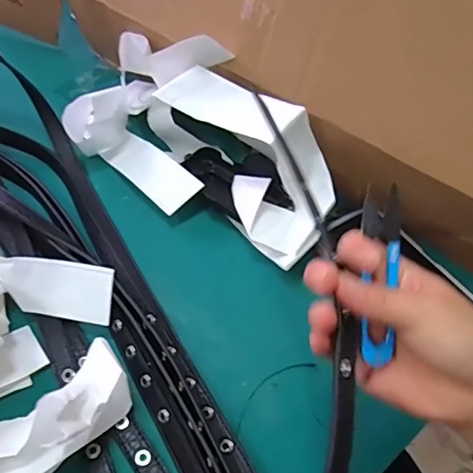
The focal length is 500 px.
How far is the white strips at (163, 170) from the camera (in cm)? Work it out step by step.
Edges: (78, 96), (301, 258)
Real size ≈ 26.4 cm
Size in the image = sqrt((301 - 78)^2 + (258 - 96)^2) = 276 px
Distance from the camera = focal length * real size / size in the image = 500 * 26.4 / 276 = 47.8 cm
